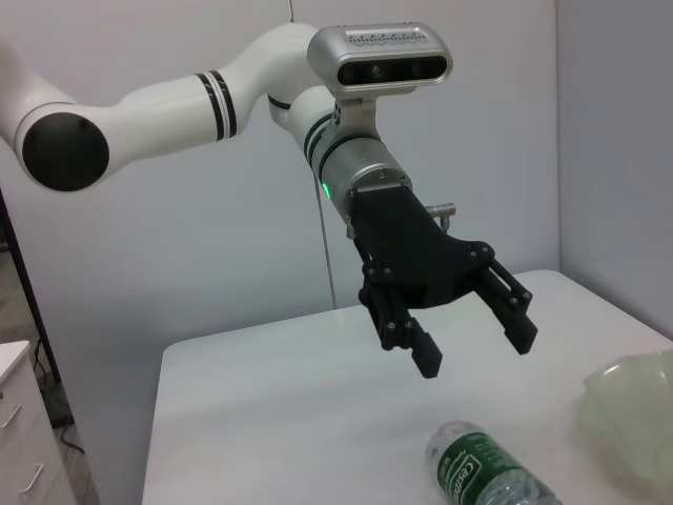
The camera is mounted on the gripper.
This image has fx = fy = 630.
estimated 3D distance, the spot at 547,138 to the spot at 484,28 (inches): 7.4
the spot at 607,464 depth (inches): 21.9
camera depth of the spot at 538,158 (inches): 37.4
the spot at 547,138 depth from viewpoint (inches): 37.1
distance camera to the spot at 484,28 (inches): 34.4
